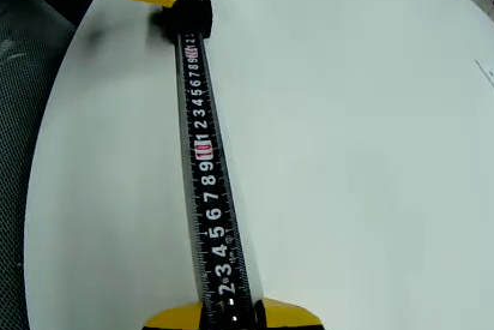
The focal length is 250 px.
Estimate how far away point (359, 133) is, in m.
0.166
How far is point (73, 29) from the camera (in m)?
0.254
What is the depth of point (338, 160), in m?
0.158
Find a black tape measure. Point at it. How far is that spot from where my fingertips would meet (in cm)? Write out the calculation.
Where the fingertips would meet: pixel (241, 299), depth ≈ 12.5 cm
Black tape measure: pixel (218, 252), depth ≈ 12.2 cm
Ahead = object depth - fingertip depth = 12.2 - 12.5 = -0.3 cm
Right of the fingertips ≈ -1.2 cm
Down from the fingertips ≈ -2.8 cm
Distance = √(ahead² + right² + down²) = √((-0.3)² + (-1.2)² + (-2.8)²) = 3.1 cm
